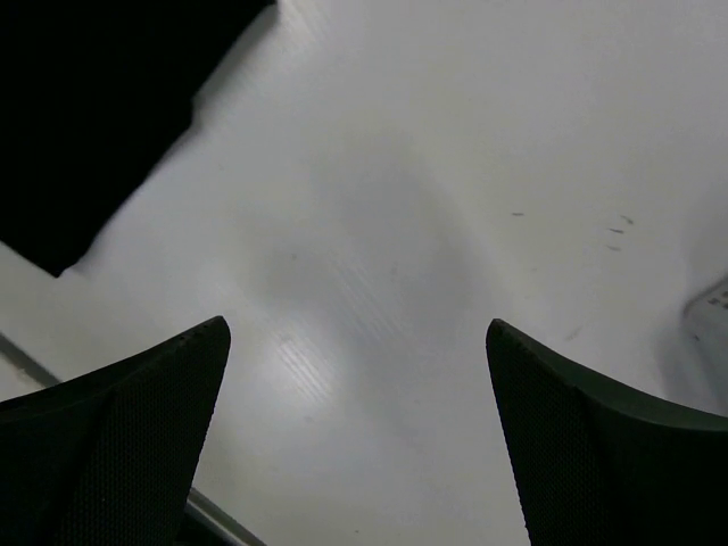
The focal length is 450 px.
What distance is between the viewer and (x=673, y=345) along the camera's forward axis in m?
0.382

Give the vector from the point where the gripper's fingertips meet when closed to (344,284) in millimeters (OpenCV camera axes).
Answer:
(-16, -8, 174)

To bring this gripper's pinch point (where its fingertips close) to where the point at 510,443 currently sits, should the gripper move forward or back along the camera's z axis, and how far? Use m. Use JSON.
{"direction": "back", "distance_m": 0.027}

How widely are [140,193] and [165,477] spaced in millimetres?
227

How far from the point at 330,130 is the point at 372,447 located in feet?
0.858

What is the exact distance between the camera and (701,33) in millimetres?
289

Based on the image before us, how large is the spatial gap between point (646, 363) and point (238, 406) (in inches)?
13.66

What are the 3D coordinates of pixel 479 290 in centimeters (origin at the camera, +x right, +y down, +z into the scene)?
(8.0, 1.6, 33.8)

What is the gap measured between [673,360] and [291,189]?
0.357m

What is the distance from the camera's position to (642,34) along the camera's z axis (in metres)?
0.284

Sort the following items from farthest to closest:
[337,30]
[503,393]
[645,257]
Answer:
[645,257] → [337,30] → [503,393]

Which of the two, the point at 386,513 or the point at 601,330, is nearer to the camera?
the point at 601,330

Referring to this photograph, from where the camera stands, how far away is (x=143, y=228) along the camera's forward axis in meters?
0.290

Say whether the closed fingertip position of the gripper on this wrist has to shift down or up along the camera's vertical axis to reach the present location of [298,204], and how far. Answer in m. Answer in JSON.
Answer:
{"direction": "up", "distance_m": 0.063}

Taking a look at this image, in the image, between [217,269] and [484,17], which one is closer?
[484,17]

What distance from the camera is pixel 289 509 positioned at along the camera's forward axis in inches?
15.61

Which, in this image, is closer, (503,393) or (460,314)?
(503,393)

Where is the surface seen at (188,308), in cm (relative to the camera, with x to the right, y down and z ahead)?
(-13.1, 2.8, 31.4)

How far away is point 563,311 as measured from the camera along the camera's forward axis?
35.5 centimetres

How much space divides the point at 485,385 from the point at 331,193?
20.4 cm

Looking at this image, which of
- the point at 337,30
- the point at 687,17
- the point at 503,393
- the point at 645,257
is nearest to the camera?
the point at 503,393

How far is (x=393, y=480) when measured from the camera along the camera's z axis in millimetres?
398

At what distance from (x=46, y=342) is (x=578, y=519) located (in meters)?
0.353

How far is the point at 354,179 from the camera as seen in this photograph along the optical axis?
295mm

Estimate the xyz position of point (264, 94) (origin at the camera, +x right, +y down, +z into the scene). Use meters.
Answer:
(-0.067, -0.106, 0.270)

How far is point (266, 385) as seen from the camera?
0.346 meters

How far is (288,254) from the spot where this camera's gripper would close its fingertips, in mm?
171
